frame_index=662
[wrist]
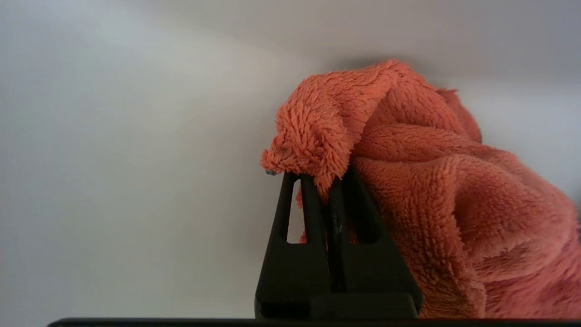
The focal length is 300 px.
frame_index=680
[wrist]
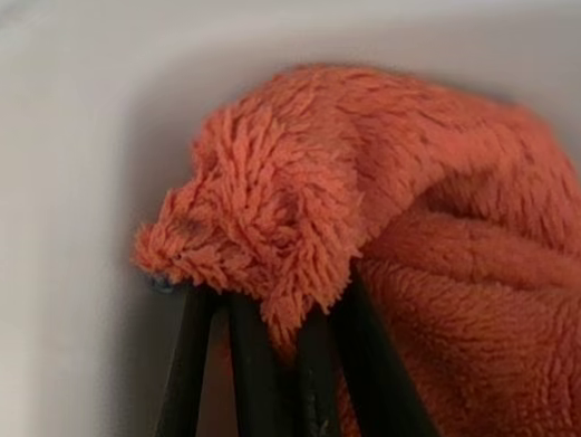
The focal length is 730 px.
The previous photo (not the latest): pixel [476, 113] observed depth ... 141 mm.
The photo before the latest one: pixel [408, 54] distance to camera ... 139 mm.
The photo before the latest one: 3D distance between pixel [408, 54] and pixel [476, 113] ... 43 mm.
